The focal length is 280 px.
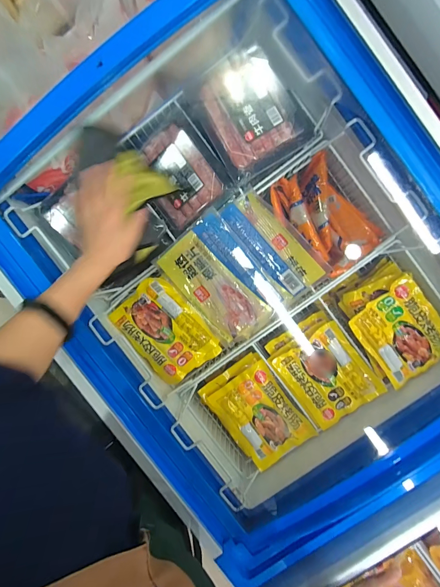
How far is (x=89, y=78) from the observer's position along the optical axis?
0.484 meters

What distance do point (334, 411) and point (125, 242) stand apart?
60.0 centimetres

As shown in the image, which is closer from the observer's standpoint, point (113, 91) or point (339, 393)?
point (113, 91)

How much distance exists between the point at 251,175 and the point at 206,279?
24.8 cm

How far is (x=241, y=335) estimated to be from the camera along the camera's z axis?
2.167ft

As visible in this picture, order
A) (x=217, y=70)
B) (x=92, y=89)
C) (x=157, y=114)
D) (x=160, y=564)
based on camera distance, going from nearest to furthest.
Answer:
(x=160, y=564), (x=92, y=89), (x=217, y=70), (x=157, y=114)

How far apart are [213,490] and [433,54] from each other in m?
0.899

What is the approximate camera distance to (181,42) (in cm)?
53.3

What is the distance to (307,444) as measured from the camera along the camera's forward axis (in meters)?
0.706

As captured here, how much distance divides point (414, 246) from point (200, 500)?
70.1cm

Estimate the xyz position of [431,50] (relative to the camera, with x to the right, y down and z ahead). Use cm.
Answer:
(35.0, -40.3, 47.1)

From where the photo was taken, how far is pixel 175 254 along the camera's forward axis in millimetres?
642

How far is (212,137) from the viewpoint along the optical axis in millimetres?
628

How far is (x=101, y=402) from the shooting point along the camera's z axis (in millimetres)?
539

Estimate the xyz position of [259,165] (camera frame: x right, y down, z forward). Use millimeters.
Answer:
(86, -276, 613)

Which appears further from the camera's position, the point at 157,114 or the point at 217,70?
the point at 157,114

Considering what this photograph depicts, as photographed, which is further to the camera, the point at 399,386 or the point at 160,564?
the point at 399,386

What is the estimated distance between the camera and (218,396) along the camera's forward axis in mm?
705

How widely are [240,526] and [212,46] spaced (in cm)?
96.8

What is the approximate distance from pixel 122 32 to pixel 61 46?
0.679 feet

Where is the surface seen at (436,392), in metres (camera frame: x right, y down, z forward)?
(0.437, 0.199, 0.574)

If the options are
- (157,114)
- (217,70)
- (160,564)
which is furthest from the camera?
(157,114)

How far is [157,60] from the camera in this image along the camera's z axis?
0.534 m
